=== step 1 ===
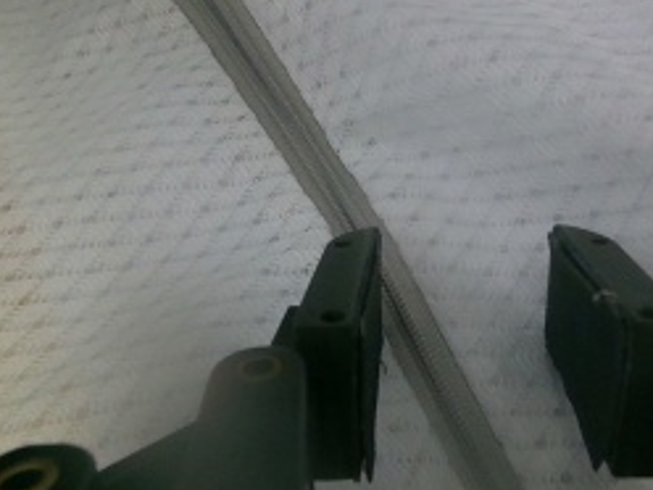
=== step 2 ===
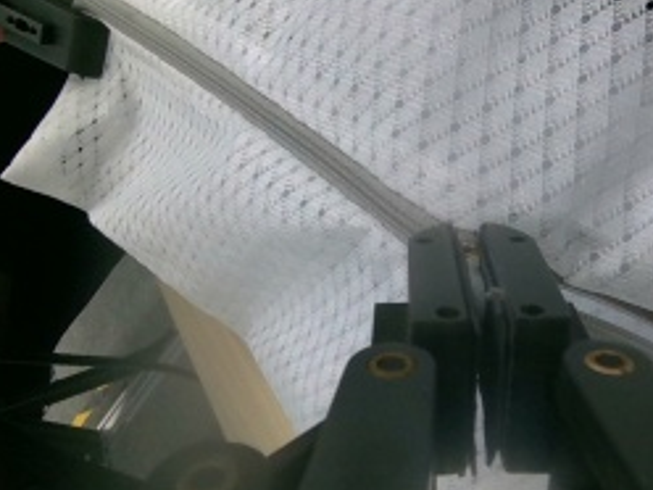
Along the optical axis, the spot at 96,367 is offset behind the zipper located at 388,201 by 148 centimetres.
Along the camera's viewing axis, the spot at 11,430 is 47 centimetres out.
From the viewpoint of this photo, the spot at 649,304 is 11 centimetres away.
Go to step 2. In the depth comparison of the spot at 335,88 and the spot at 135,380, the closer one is the spot at 335,88.
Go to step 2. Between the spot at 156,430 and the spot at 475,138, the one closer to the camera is the spot at 475,138.
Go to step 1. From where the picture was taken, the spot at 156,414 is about 11 centimetres away.
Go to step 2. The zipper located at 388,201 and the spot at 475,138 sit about 3 centimetres from each other.
